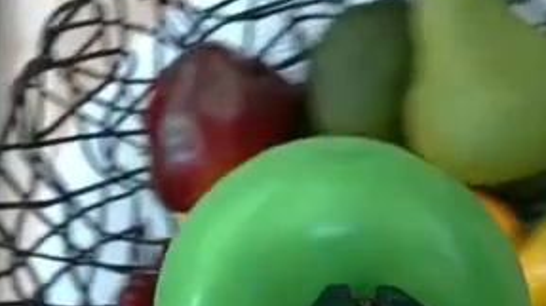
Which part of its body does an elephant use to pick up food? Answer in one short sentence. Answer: An elephant picks up food with its trunk.
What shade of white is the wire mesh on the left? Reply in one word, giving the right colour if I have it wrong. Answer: Black
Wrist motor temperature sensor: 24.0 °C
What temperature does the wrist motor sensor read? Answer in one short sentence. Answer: The wrist motor sensor reads 24.0 °C.
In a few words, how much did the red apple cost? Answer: Can't tell from the photo.
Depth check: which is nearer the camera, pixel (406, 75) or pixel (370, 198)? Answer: Pixel (370, 198)
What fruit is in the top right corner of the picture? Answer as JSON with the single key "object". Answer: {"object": "pear"}
